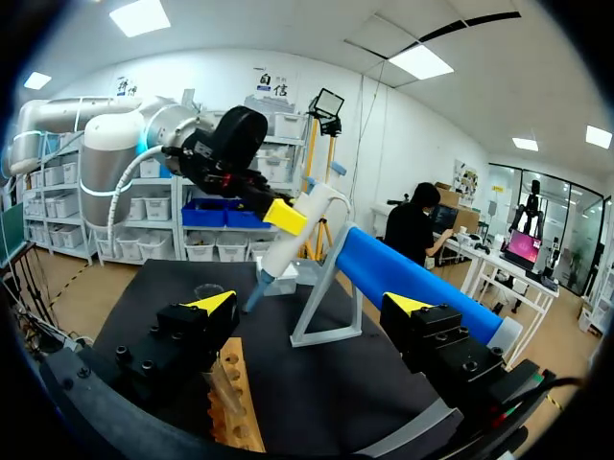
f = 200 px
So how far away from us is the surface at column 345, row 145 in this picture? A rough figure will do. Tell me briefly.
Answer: About 8 ft.
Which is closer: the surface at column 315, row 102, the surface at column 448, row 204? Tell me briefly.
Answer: the surface at column 315, row 102
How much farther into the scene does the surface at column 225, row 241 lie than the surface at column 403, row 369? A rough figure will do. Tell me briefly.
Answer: By about 6 ft.
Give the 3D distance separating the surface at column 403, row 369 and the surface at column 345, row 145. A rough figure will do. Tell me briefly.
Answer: ~8 ft
